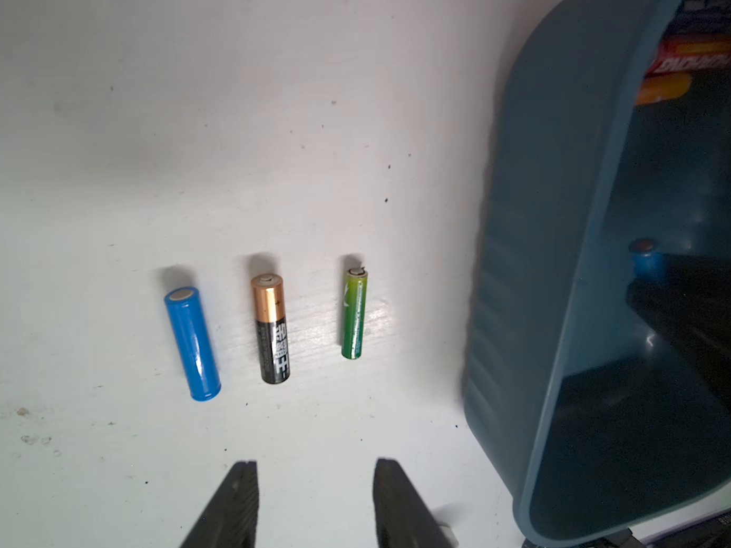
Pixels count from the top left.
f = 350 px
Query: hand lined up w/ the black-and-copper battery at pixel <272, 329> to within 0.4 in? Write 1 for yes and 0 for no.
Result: 0
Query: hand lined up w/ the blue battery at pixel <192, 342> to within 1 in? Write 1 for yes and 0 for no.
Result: 0
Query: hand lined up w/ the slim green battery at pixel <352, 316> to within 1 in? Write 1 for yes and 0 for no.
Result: 1
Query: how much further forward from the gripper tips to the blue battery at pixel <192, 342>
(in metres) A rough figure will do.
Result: About 0.06 m along the axis.
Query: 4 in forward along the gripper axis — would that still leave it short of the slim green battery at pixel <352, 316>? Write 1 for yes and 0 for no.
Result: 0
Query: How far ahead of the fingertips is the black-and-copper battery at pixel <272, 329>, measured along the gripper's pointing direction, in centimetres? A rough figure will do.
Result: The black-and-copper battery at pixel <272, 329> is 6 cm ahead.
